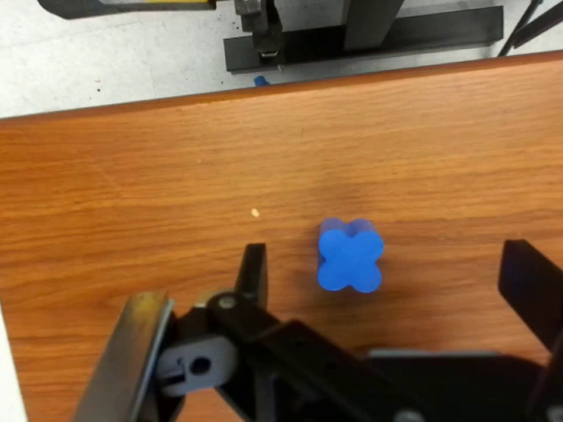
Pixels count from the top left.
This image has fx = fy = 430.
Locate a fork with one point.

not in frame

